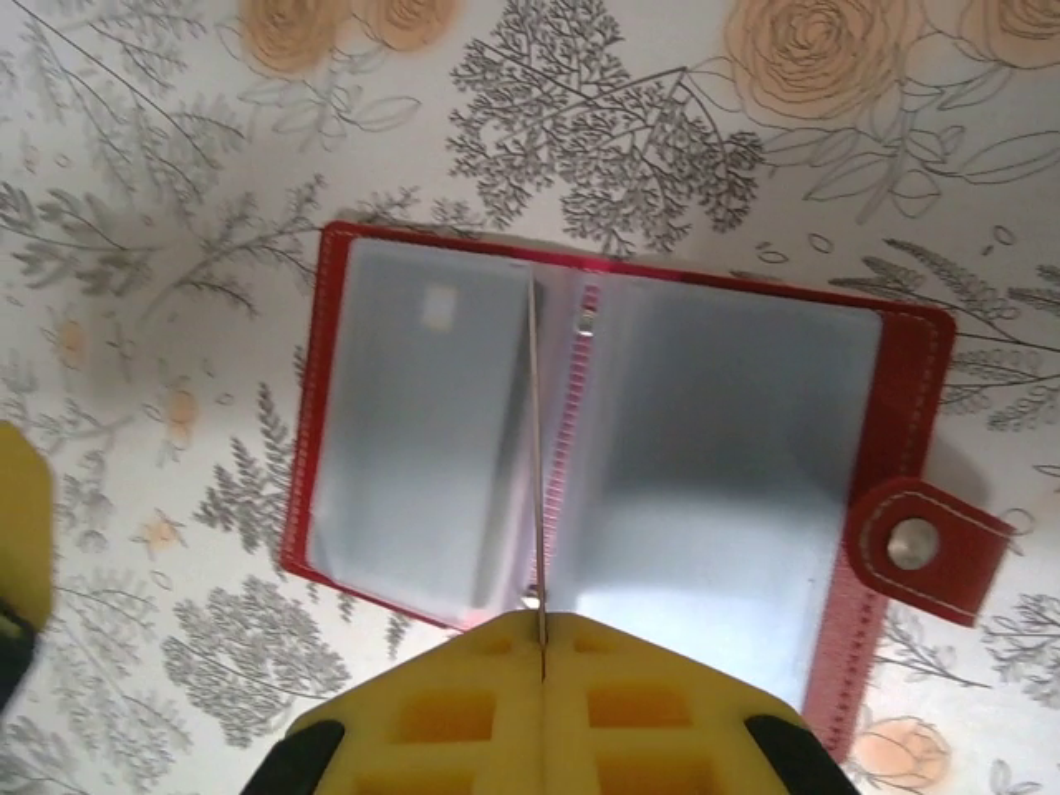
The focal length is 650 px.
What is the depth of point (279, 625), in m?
0.203
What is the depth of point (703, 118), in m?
0.151
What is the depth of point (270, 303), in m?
0.198
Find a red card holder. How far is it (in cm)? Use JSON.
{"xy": [911, 545], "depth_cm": 11.9}
